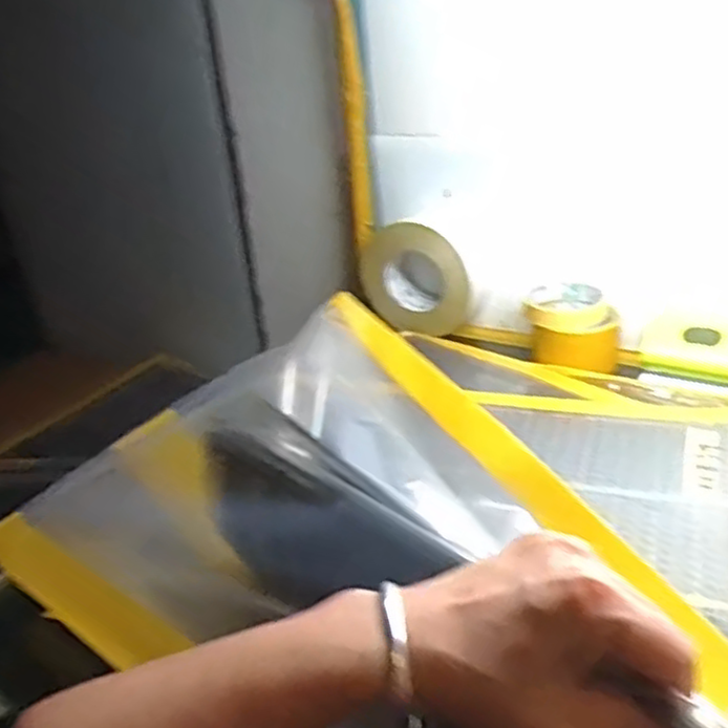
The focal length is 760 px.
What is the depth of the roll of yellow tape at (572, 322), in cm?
82.4
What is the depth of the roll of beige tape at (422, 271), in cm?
92.0
